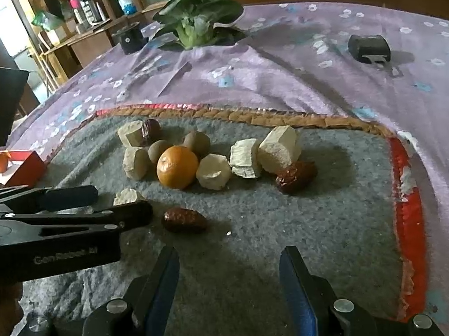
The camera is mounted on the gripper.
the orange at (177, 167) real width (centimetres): 3.1
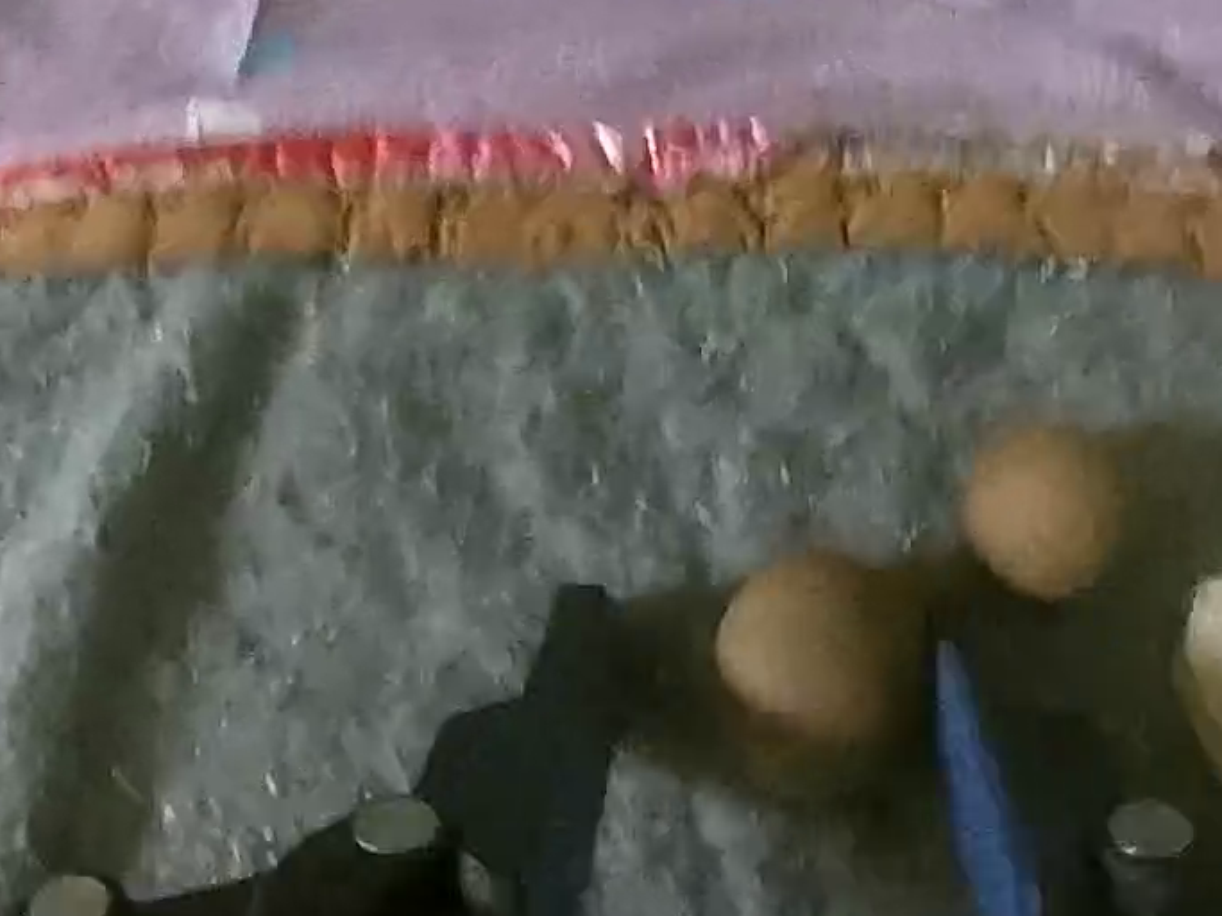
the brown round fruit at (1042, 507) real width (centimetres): 1.8
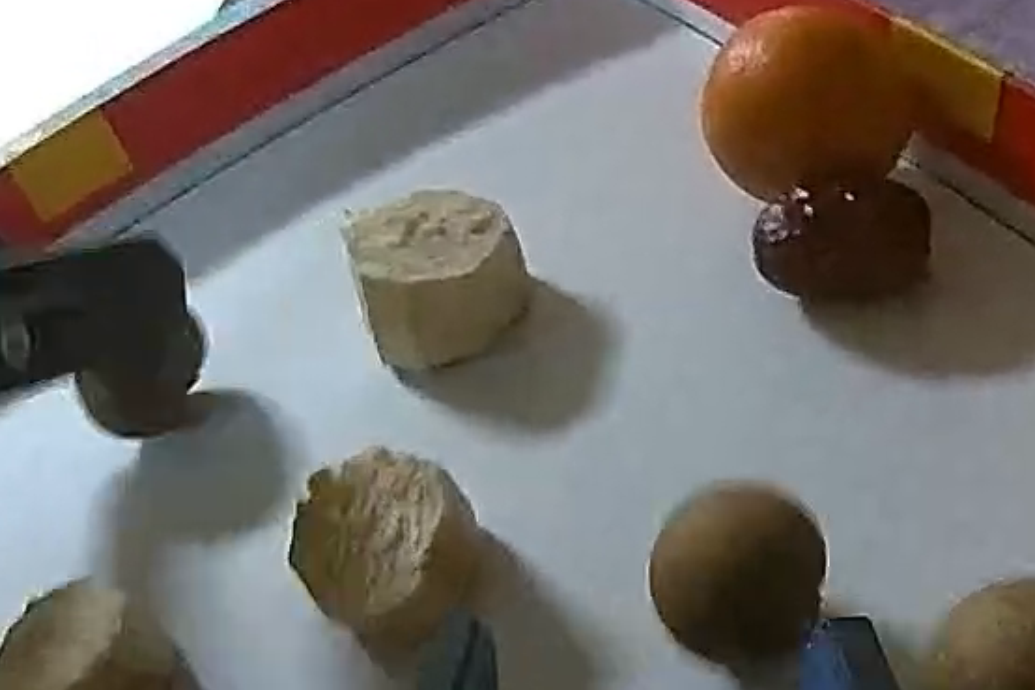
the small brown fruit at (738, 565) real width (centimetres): 2.1
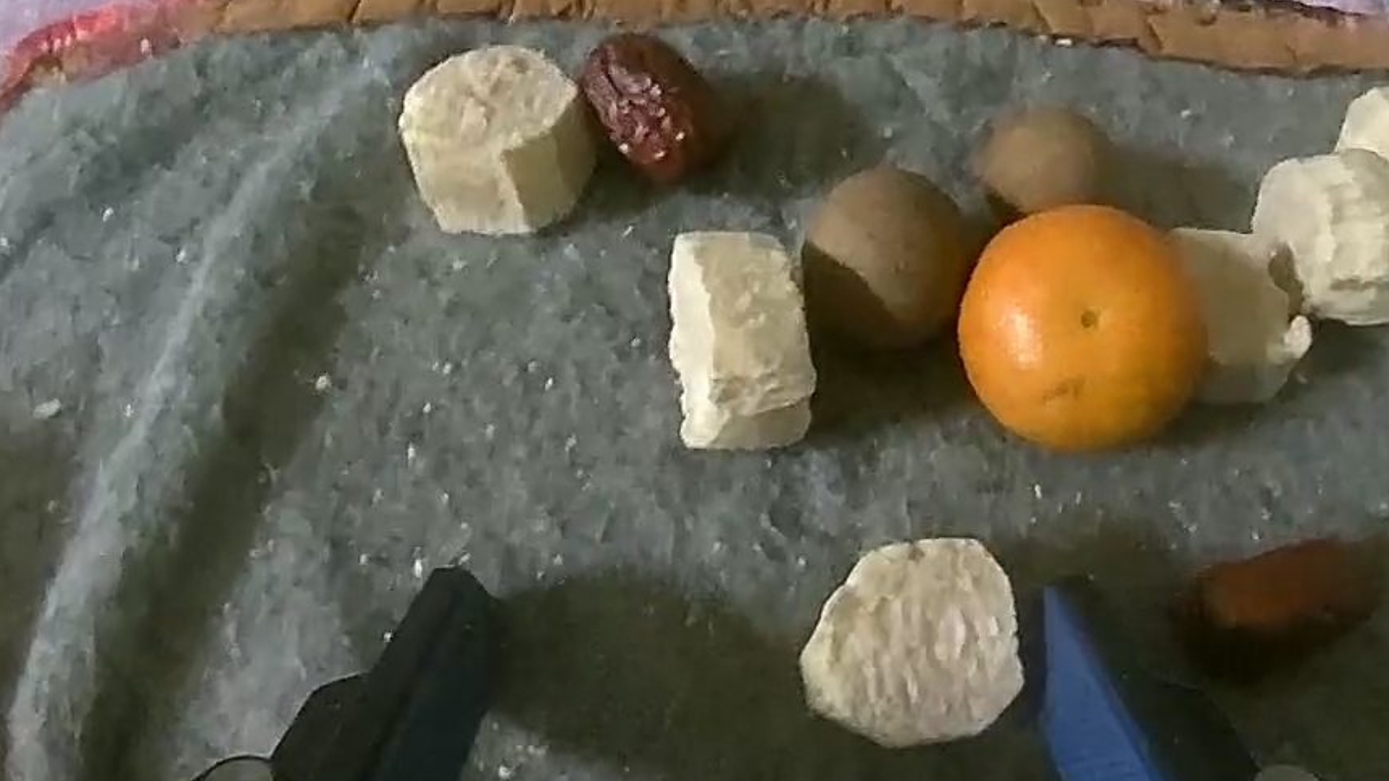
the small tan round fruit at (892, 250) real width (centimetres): 2.2
